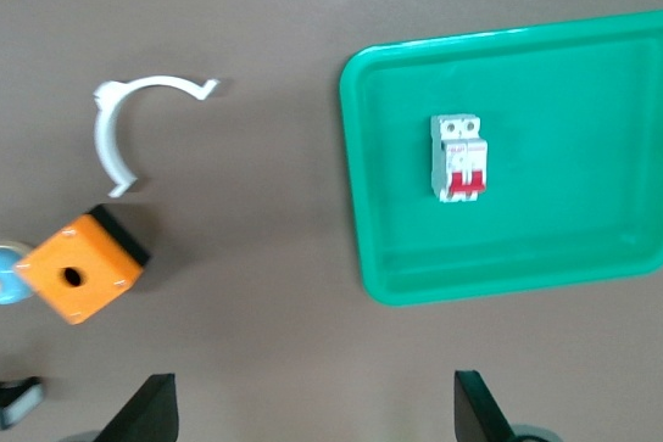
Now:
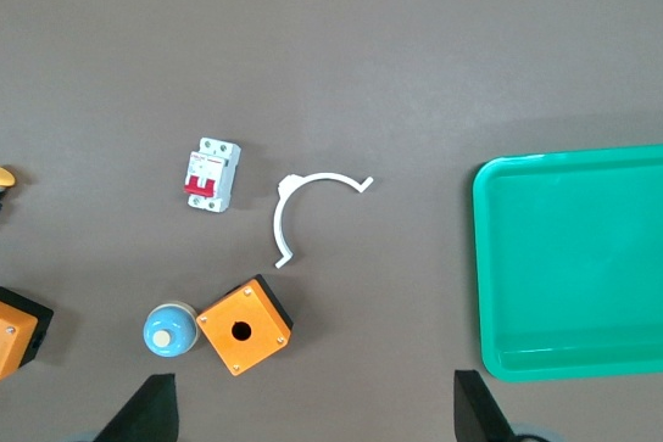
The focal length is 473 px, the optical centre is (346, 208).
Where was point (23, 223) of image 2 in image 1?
out of view
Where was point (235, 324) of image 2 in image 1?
[64, 269]
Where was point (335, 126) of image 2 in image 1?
[161, 11]
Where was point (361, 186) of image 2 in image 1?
[202, 92]
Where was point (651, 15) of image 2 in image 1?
out of view
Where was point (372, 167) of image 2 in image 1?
[216, 65]
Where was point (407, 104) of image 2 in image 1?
out of view
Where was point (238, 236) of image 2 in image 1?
[64, 161]
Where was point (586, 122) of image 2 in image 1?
out of view
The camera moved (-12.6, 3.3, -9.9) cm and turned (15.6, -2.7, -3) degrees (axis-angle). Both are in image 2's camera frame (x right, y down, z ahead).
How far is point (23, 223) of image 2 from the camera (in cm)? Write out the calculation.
In image 1: out of view, so can't triangulate
Estimated depth ≈ 57.2 cm
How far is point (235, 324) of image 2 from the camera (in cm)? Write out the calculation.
In image 1: (64, 269)
Lens distortion: small
Without the rotation = (64, 269) rotated by (-15.6, 2.7, 3) degrees = (69, 389)
Parallax in x = 69 − 235 = -166 px
Pixels from centre = 69 − 346 = -277 px
Depth = (focal length × move right − pixels from centre × move ahead) / parallax = (473 × (-12.6) − (-277) × (-9.9)) / (-166) = (-5959.8 − 2742.3) / (-166) = -8702.1 / (-166) = 52.4 cm
